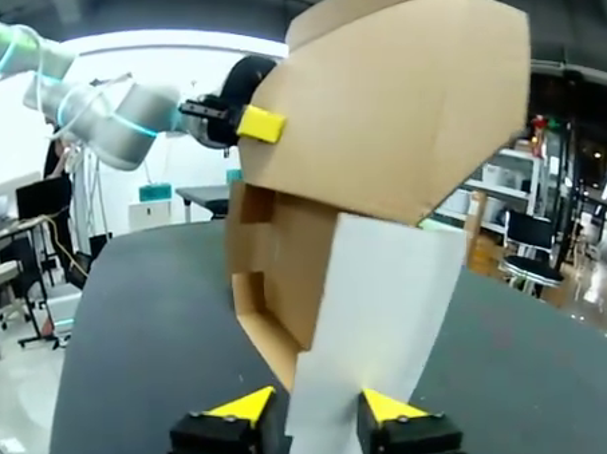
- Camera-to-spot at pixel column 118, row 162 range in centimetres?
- Its depth is about 37.8 centimetres.
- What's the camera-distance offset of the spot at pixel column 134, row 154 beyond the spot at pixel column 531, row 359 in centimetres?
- Approximately 18.2 centimetres.
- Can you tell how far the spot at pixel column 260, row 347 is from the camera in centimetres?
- Approximately 23.1 centimetres.
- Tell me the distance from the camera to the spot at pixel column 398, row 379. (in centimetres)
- Its depth is about 11.1 centimetres.
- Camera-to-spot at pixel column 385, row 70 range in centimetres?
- About 12.4 centimetres.
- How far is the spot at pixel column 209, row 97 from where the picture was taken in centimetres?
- Roughly 25.2 centimetres.
